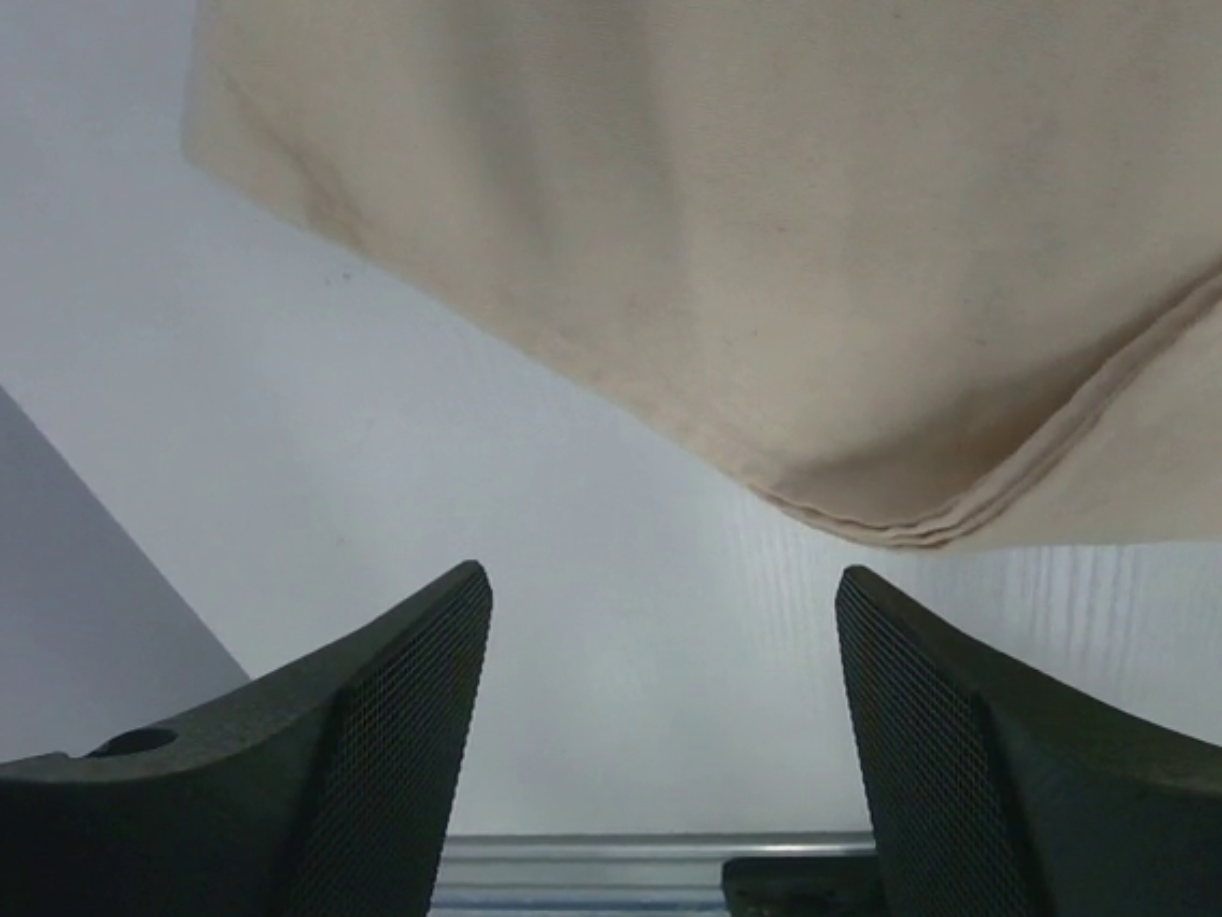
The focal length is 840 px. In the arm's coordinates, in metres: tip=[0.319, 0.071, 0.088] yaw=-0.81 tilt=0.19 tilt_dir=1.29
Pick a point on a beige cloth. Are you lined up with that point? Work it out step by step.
Beige cloth: at (928, 233)
Where the gripper would land: (695, 357)
Offset right in the image ~ 0.049 m
Offset up in the image ~ 0.034 m
Image right, in the arm's axes = (cos(yaw), sin(yaw)) = (cos(-0.81), sin(-0.81)) = (0.689, -0.724)
Image up, in the arm's axes = (-sin(yaw), cos(yaw)) = (0.724, 0.689)
Move = offset right * image right + offset up * image up = 0.049 * (0.689, -0.724) + 0.034 * (0.724, 0.689) = (0.058, -0.012) m
Target = tip + move = (0.319, 0.071) + (0.058, -0.012) = (0.377, 0.059) m
Distance to move = sqrt(0.058**2 + (-0.012)**2) = 0.059 m
Lined up (within 0.02 m)? 0.059 >= 0.02, so no
